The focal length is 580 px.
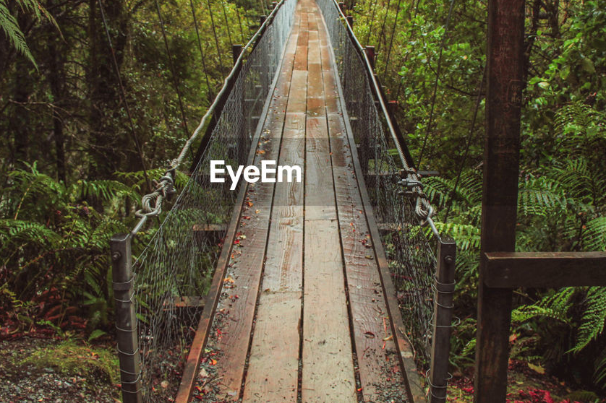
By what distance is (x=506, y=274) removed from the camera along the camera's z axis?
180 cm

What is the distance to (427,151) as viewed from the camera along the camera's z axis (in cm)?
598

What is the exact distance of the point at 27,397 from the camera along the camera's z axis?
7.90 feet

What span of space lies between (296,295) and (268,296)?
0.15 meters

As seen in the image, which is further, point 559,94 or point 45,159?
point 45,159

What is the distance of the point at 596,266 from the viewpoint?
1.77m

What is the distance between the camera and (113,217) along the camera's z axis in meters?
4.49

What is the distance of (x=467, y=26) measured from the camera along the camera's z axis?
5.99m

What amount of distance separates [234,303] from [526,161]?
2.97 m

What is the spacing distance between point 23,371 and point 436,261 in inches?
71.5

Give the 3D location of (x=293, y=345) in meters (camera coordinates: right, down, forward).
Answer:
(-0.04, 0.68, 2.80)

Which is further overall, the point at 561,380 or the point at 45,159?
the point at 45,159

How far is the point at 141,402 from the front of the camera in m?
1.99

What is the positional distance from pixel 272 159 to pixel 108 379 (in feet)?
10.7

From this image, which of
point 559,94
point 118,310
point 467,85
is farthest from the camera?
point 467,85

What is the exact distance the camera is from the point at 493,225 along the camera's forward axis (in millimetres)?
1836

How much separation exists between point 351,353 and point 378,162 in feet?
6.24

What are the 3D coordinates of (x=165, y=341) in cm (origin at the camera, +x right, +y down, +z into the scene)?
(-58, 59, 254)

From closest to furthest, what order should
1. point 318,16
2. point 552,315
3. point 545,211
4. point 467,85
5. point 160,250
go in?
1. point 160,250
2. point 552,315
3. point 545,211
4. point 467,85
5. point 318,16

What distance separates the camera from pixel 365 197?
4.66m

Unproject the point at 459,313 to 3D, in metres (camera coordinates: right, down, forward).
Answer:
(1.00, 0.72, 3.74)

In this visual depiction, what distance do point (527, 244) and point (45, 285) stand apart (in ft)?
9.44

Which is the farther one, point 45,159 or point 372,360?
point 45,159
